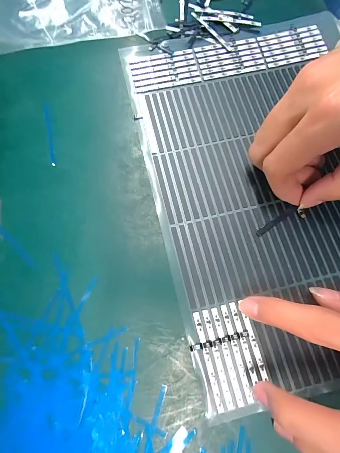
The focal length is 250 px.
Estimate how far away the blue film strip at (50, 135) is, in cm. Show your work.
Opposite edges: (46, 104), (54, 166)
Real size ≈ 5.3 cm
Size in pixels = √((54 - 46)² + (166 - 104)²) = 63 px
Depth = focal length · real size / size in pixels = 250 · 5.3 / 63 = 21.0 cm
